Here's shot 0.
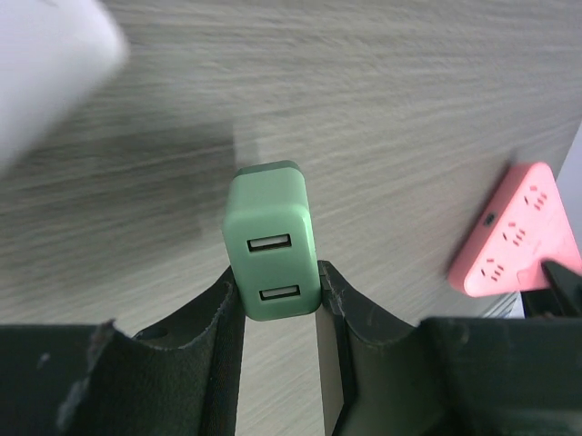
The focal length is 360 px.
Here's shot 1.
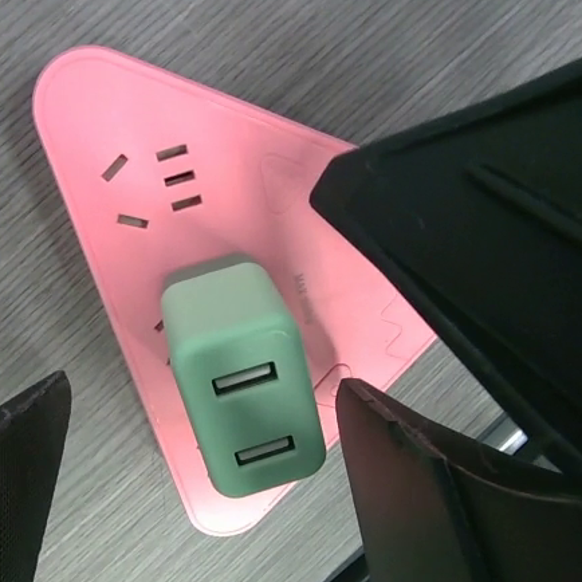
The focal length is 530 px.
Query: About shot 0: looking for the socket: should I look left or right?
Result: right
